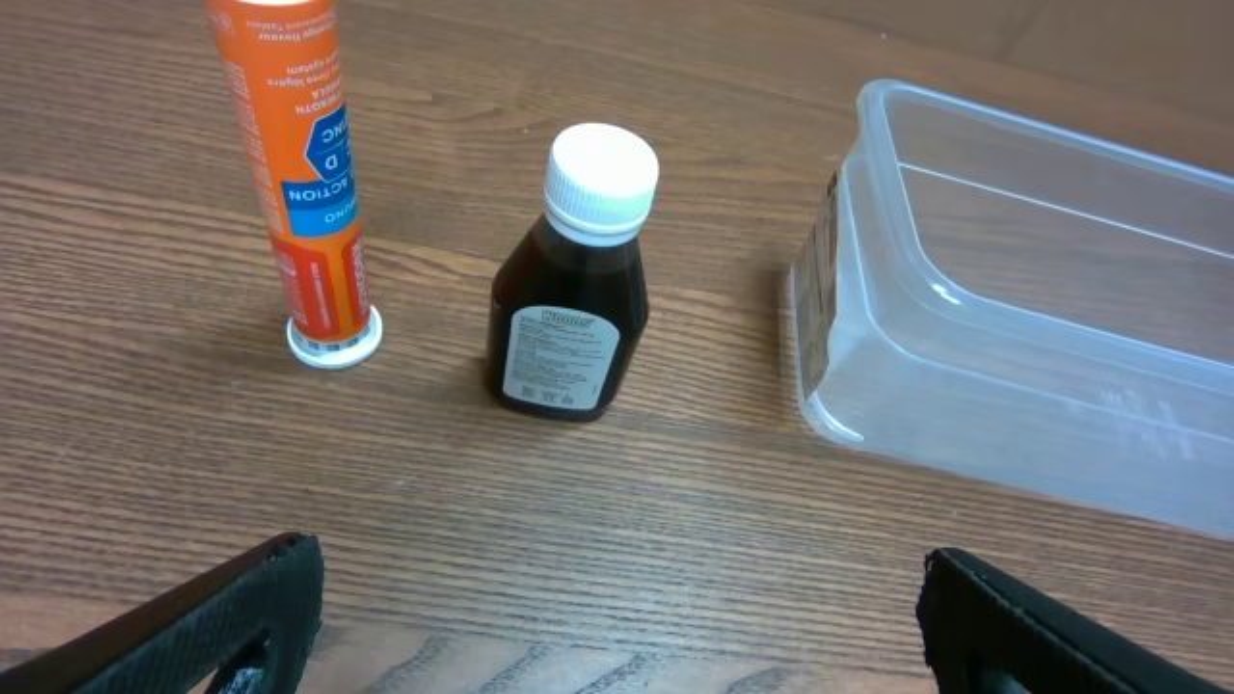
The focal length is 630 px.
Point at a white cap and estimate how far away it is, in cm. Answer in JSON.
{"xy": [602, 176], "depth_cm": 16.0}
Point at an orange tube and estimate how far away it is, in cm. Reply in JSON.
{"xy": [276, 35], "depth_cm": 13.9}
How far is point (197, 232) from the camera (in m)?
0.259
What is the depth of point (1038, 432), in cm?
23.8
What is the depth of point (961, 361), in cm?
20.8
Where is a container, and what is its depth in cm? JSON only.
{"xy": [1013, 270], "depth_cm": 32.3}
